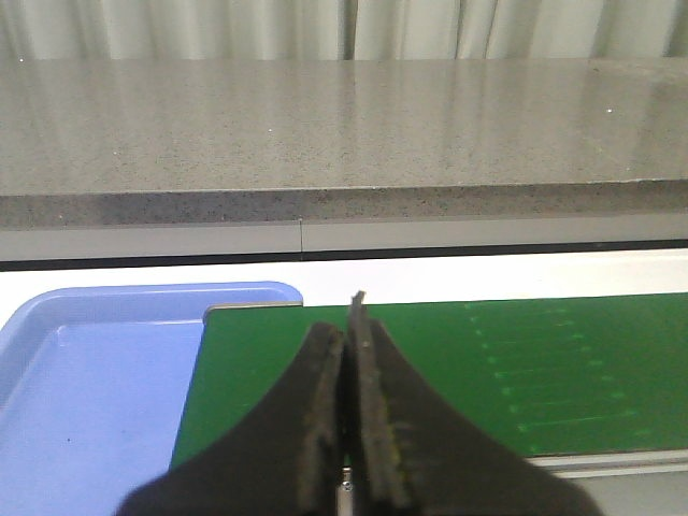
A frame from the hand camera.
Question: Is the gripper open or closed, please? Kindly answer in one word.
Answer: Closed

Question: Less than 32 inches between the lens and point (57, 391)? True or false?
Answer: True

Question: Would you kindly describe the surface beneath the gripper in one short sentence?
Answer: It is a flat, plain green surface with a blue tray-like area to its left.

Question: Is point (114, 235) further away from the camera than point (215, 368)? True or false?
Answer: True

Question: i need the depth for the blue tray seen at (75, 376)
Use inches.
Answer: 17.9

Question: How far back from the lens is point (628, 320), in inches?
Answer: 16.2

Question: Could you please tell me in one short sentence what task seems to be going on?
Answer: The gripper is held over an empty area, and no particular task is clear.

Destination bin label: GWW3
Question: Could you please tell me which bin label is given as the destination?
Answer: Bin GWW3

